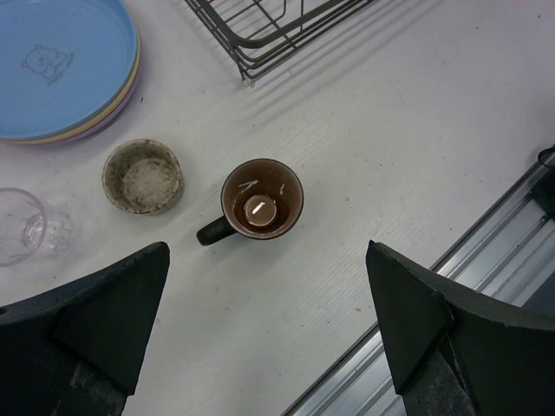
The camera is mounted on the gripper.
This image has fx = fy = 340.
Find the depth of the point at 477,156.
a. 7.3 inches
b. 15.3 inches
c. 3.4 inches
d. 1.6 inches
b

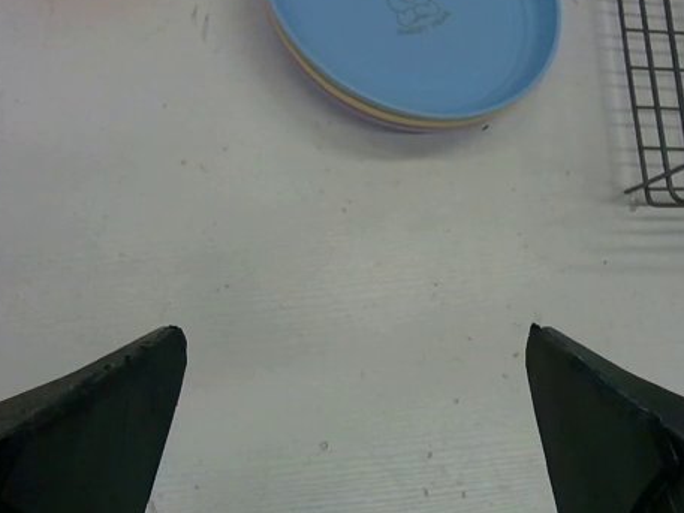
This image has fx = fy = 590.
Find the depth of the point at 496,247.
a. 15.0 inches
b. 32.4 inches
a

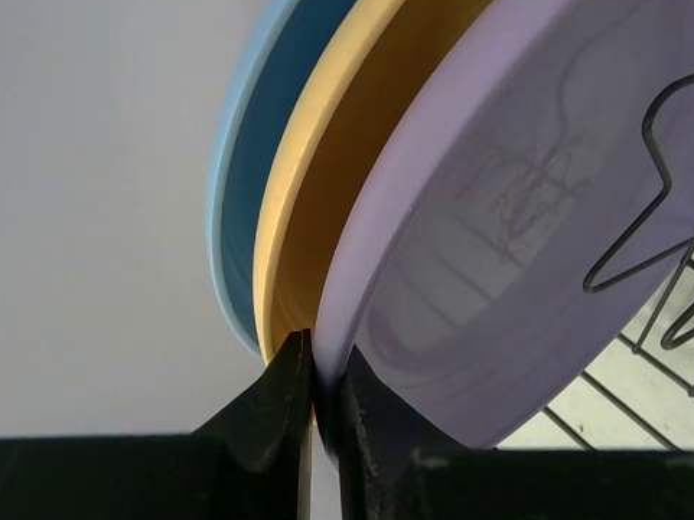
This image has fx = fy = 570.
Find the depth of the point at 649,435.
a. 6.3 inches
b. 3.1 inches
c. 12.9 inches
c

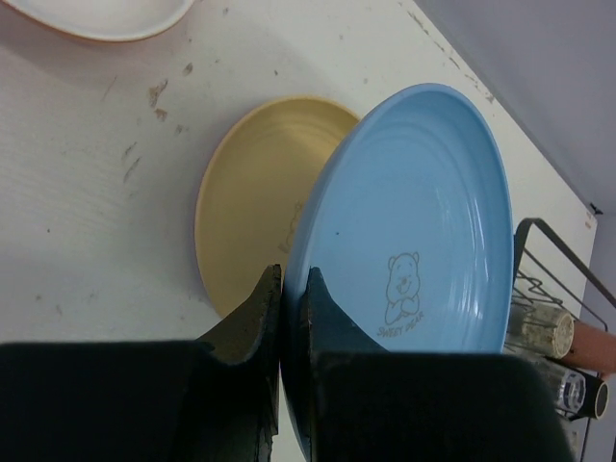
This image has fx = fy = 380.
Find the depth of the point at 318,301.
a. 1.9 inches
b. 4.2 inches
b

